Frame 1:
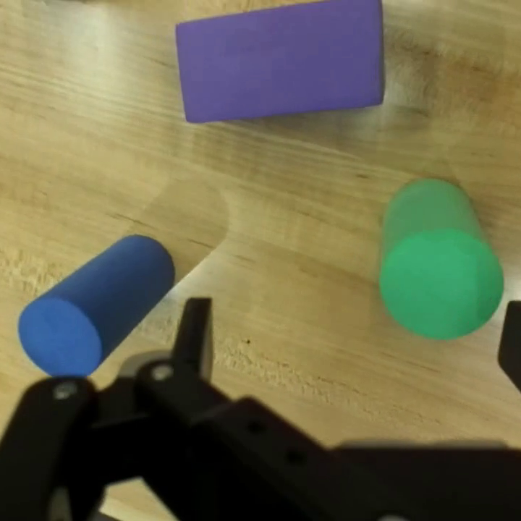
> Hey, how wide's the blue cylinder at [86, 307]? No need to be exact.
4 centimeters
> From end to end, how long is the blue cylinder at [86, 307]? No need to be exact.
8 centimeters
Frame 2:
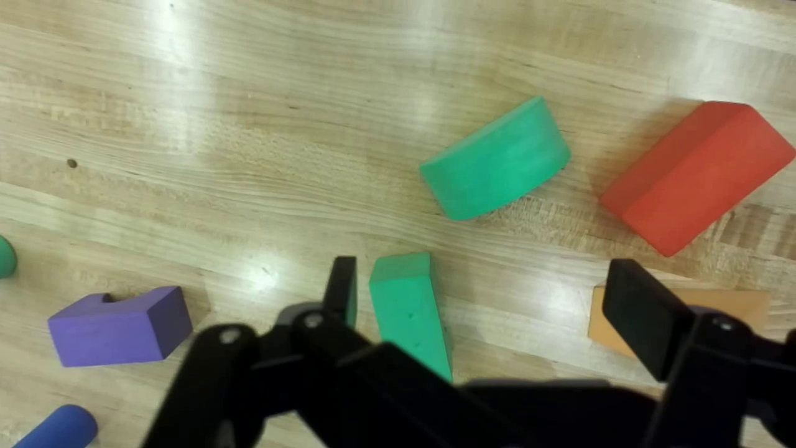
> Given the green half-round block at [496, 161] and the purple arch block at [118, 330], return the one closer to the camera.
the green half-round block
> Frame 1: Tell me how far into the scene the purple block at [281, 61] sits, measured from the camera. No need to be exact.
19 centimeters
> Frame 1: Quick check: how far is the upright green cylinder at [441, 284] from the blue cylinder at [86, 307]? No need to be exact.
14 centimeters
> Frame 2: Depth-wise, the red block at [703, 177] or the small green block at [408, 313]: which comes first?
the red block
